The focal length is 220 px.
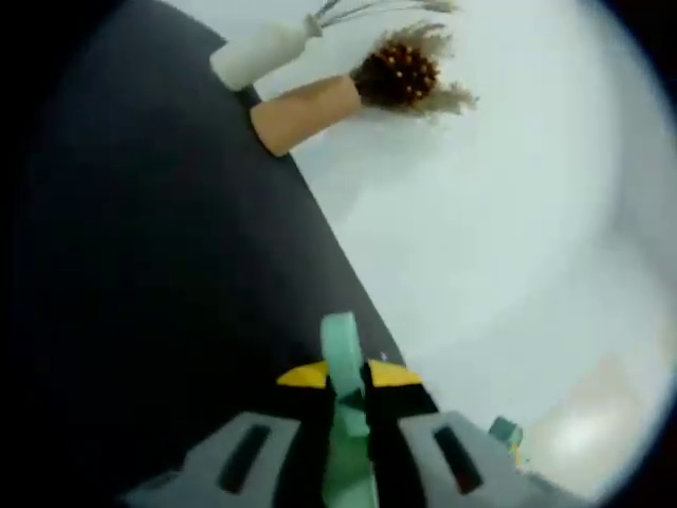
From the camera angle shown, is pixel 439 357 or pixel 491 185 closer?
pixel 491 185

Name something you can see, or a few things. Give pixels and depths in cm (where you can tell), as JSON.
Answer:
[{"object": "black matte table", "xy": [159, 265], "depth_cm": 6.8}, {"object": "tan cylindrical vase", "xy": [307, 109], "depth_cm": 23.2}, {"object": "white bottle-shaped vase", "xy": [259, 53]}, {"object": "green plastic handle", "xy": [344, 407], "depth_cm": 8.9}]

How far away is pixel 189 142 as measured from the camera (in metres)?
0.105

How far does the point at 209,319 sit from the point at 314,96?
270 mm

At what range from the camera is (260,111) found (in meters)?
0.227

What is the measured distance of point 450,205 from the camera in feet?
1.639

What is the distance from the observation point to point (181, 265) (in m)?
0.081

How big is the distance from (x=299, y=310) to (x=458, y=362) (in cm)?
85.0

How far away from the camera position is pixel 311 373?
9.4 centimetres

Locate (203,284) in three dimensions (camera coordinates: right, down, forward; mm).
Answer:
(-72, 13, 92)

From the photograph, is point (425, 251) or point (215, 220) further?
point (425, 251)

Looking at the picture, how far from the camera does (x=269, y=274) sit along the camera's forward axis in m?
0.160

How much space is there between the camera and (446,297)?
2.256 ft

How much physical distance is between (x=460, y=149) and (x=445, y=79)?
167 millimetres

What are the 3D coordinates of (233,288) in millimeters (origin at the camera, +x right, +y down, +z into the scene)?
(-66, 17, 114)

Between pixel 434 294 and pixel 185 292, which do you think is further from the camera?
pixel 434 294

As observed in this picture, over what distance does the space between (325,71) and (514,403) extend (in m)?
1.128

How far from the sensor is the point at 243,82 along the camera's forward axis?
0.195 metres
